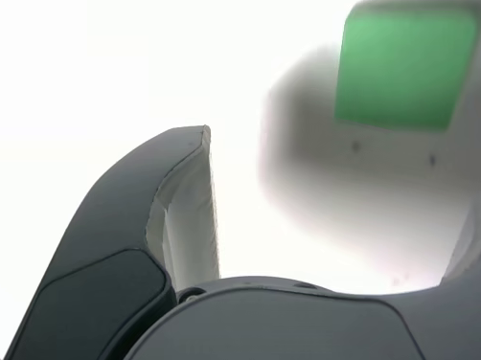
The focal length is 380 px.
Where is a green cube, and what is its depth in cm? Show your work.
Pixel: (404, 58)
Endpoints: (400, 128), (412, 10)
Span in the image = √((412 - 400)² + (128 - 10)²) = 119 px
True span ≈ 5.2 cm
Depth = focal length × true span / span in the image = 380 × 5.2 / 119 = 16.6 cm
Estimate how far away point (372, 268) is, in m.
0.220
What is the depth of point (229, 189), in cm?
23.3
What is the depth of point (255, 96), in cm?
19.8
